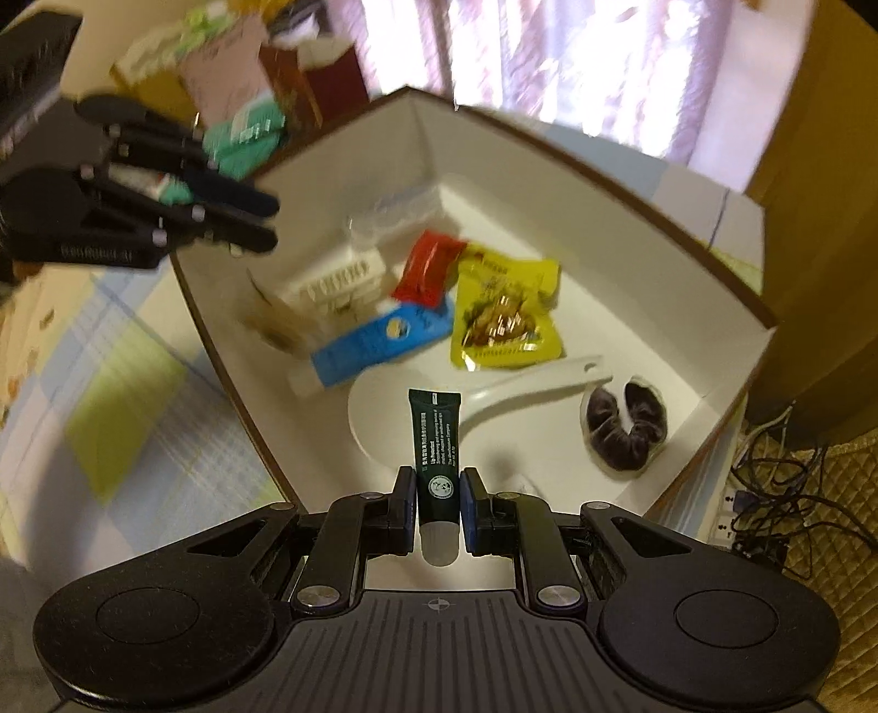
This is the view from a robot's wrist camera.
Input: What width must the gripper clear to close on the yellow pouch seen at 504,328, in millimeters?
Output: Somewhere near 69 millimeters.
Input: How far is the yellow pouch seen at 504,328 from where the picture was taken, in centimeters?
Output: Somewhere near 29.0 centimeters.
